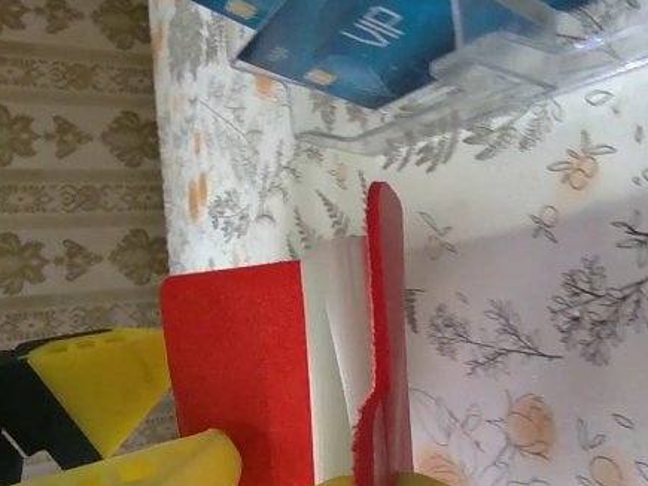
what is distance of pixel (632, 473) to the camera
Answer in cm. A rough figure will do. 12 centimeters.
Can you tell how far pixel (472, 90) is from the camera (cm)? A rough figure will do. 17 centimeters.
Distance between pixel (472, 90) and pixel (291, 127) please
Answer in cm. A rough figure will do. 15 centimeters.
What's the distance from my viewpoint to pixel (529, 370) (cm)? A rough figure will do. 15 centimeters.
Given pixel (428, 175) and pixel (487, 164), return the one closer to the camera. Pixel (487, 164).
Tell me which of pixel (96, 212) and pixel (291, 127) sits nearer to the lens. Pixel (291, 127).
